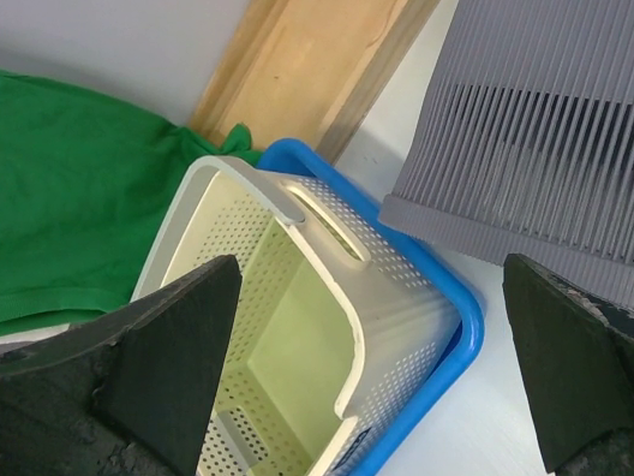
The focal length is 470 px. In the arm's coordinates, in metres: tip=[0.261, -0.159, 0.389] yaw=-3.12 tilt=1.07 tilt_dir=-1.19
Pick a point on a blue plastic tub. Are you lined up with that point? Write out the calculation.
Blue plastic tub: pixel (289, 156)
Going straight down, the gripper lands at: (513, 251)
Offset right in the image ≈ -0.268 m
Offset up in the image ≈ 0.101 m
Image right, in the arm's axes = (cos(yaw), sin(yaw)) = (cos(-3.12), sin(-3.12)) = (-1.000, -0.022)
Image up, in the arm's axes = (-sin(yaw), cos(yaw)) = (0.022, -1.000)
Move = offset right × image right + offset up × image up = -0.268 × (-1.000, -0.022) + 0.101 × (0.022, -1.000) = (0.270, -0.095) m
New position = tip + move = (0.261, -0.159) + (0.270, -0.095) = (0.531, -0.254) m
Distance to move = √(0.270² + (-0.095)²) = 0.286 m
Lined up (within 0.02 m)? 0.286 ≥ 0.02, so no
